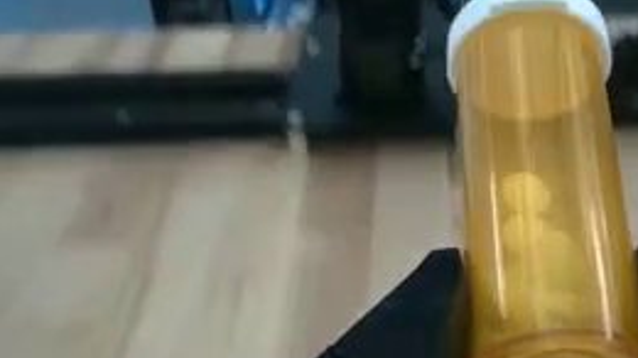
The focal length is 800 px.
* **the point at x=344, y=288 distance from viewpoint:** 41.0 cm
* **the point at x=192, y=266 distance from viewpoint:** 43.9 cm
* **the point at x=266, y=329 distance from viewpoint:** 39.1 cm
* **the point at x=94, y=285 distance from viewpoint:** 43.5 cm
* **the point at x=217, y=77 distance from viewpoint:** 58.0 cm
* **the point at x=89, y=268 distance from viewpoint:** 44.7 cm
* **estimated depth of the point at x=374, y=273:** 41.6 cm
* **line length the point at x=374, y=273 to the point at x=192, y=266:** 9.6 cm
